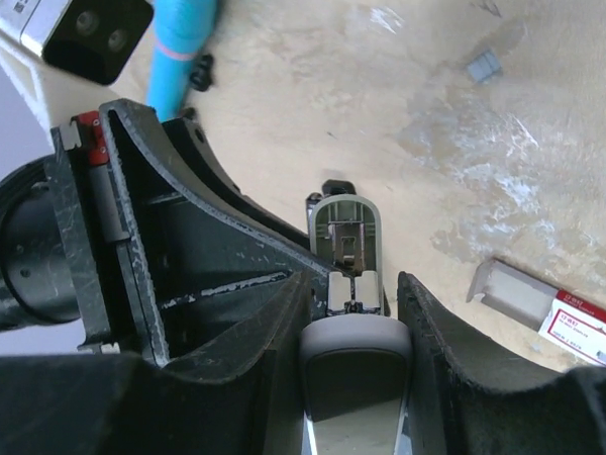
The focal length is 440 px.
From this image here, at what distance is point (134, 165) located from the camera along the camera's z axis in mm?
172

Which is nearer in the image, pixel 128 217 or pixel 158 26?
pixel 128 217

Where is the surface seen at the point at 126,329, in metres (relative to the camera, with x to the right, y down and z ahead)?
(-0.064, 0.037, 0.171)

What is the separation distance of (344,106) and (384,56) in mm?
55

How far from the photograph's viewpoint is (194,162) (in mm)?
203

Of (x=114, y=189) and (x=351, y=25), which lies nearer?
(x=114, y=189)

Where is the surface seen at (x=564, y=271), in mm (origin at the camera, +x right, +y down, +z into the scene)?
(166, 28, 259)

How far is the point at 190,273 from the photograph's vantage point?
0.587ft

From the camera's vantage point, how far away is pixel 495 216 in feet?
0.905

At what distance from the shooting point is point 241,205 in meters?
0.199

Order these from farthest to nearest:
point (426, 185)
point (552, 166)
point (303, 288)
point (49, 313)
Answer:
1. point (426, 185)
2. point (552, 166)
3. point (49, 313)
4. point (303, 288)

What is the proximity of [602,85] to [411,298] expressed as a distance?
0.530 feet

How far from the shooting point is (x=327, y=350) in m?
0.082

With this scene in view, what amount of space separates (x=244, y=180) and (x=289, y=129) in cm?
11.5

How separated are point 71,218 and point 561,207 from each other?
24.4cm

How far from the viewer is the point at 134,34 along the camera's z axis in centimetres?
20.2

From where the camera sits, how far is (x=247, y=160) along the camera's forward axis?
1.498ft
